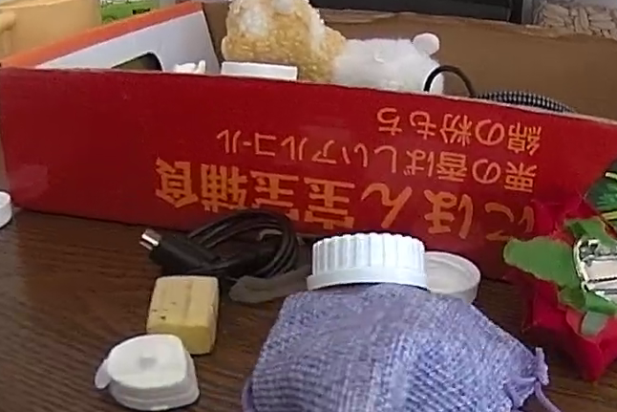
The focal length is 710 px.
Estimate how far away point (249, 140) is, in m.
0.27
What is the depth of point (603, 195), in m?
0.24
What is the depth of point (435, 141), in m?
0.25
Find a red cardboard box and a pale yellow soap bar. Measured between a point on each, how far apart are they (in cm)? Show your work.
Red cardboard box: at (136, 143), depth ≈ 28.1 cm
Pale yellow soap bar: at (183, 308), depth ≈ 22.5 cm
Gap across the image ≈ 7.4 cm
Depth gap = 28.1 − 22.5 = 5.6 cm
Total distance = √(gap across the image² + depth gap²) = √(7.4² + 5.6²) = 9.3 cm
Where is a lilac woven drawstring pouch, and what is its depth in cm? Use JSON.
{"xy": [374, 372], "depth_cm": 12.2}
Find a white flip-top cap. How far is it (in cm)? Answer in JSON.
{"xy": [146, 372], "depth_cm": 20.0}
